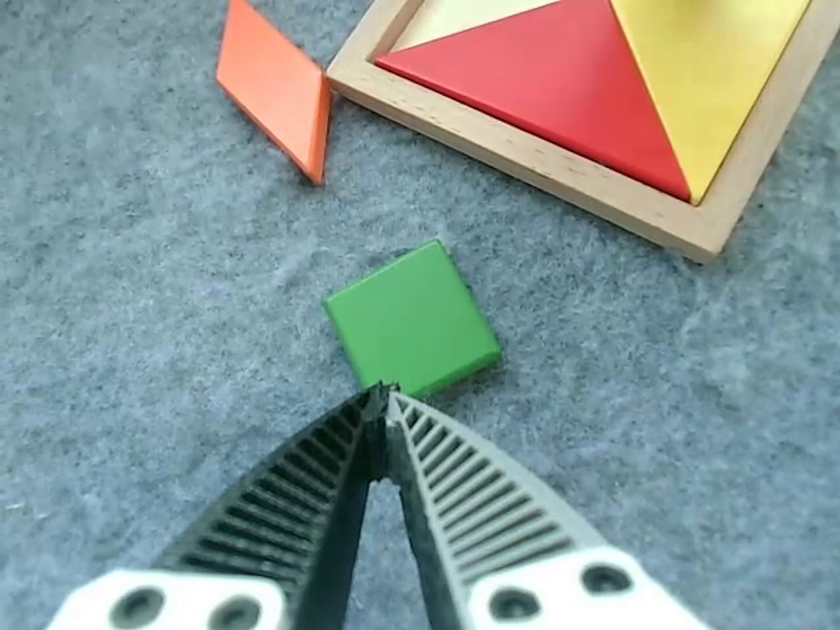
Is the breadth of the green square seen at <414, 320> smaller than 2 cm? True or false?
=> false
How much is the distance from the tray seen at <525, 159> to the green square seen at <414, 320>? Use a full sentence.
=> distance from the tray seen at <525, 159> to the green square seen at <414, 320> is roughly 5.3 cm
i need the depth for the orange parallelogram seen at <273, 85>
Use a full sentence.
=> The camera is separated from the orange parallelogram seen at <273, 85> by 17.9 cm.
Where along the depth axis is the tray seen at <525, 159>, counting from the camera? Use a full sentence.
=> The tray seen at <525, 159> appears at a camera distance of 16.0 cm.
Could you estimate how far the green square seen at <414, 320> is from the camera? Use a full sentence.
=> Seen from the camera, the green square seen at <414, 320> lies at a depth of 15.1 cm.
